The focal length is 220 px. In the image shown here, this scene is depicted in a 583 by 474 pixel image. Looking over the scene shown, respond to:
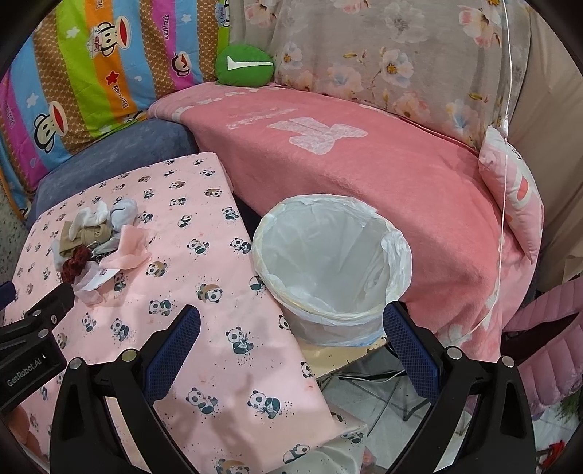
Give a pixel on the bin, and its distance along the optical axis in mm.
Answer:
[331, 269], 530 mm

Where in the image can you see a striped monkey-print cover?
[91, 61]

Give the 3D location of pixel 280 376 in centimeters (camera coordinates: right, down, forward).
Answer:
(-1.4, 14.6, 22.1)

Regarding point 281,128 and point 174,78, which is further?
point 174,78

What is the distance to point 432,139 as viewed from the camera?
2.217 feet

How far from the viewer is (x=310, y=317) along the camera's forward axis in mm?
261

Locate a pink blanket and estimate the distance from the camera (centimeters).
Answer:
(364, 164), 47.4 centimeters

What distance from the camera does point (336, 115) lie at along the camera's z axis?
71.1cm

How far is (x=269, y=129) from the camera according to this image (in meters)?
0.55

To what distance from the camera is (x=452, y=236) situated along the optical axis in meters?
0.35

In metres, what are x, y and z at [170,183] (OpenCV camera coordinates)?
(-0.277, -0.141, 0.444)

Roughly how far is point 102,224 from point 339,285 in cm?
51.7

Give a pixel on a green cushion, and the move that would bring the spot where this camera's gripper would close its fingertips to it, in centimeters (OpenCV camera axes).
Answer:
[244, 65], offset (-27.4, -104.4, 82.1)

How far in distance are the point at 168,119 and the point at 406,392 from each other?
1636mm

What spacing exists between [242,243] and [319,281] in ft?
0.86

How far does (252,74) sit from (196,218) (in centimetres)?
110.7

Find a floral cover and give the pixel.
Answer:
(383, 54)

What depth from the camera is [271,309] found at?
0.28 metres

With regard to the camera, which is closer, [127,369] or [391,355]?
[127,369]

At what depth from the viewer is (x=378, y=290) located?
1.207 feet

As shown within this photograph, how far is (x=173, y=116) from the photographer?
73.6 centimetres

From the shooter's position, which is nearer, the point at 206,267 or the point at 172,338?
the point at 172,338
